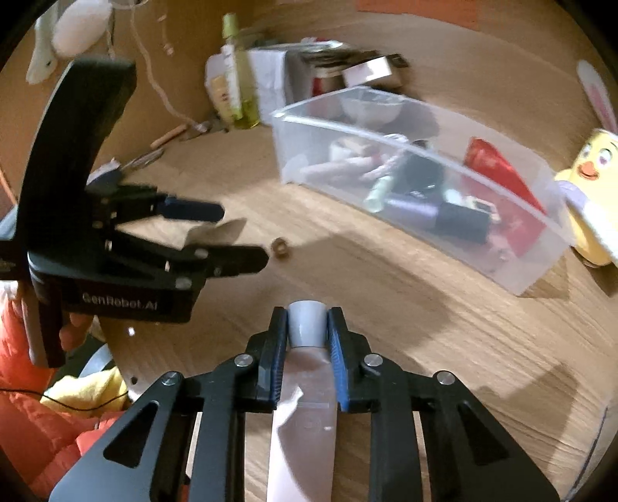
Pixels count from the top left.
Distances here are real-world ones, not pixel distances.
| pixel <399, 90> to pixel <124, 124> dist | 19.6 in |
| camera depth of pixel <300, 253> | 7.1 in |
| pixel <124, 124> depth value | 11.6 in |
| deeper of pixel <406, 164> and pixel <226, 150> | pixel <226, 150> |
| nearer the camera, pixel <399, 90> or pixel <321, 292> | pixel <321, 292> |
